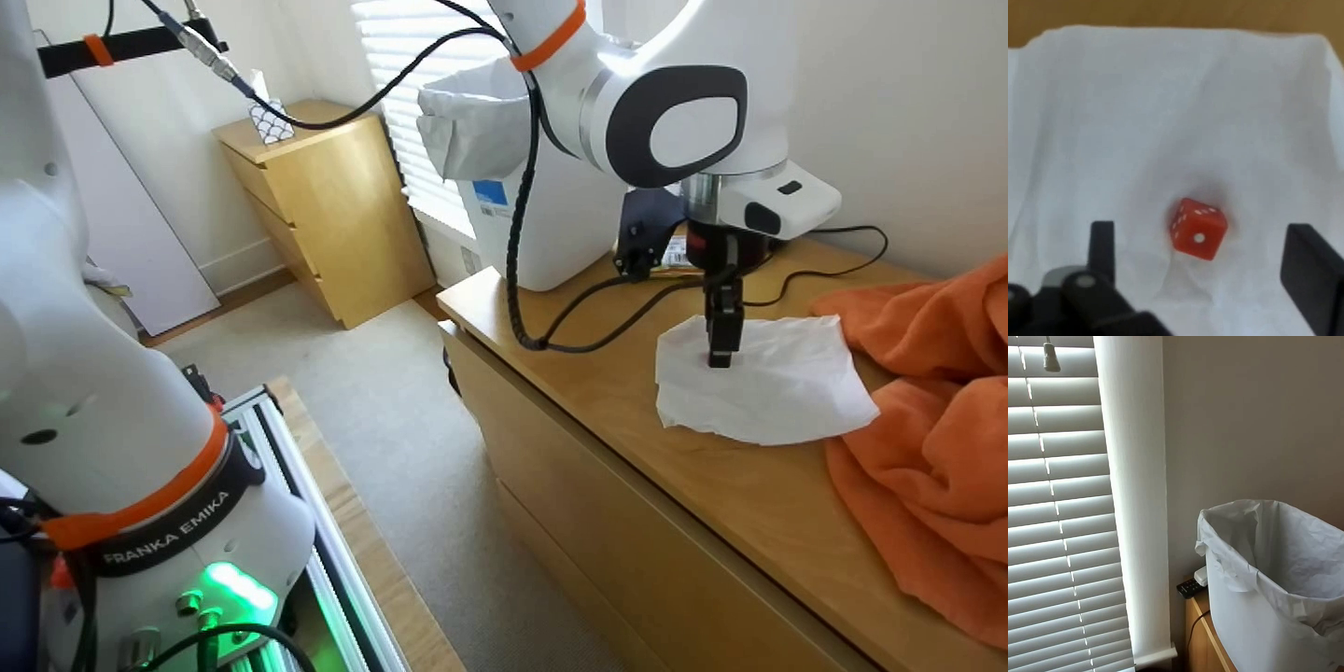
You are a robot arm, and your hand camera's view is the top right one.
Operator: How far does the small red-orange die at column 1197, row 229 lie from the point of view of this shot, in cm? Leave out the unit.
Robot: 17.5
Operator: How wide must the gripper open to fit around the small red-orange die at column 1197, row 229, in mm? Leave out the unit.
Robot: 19
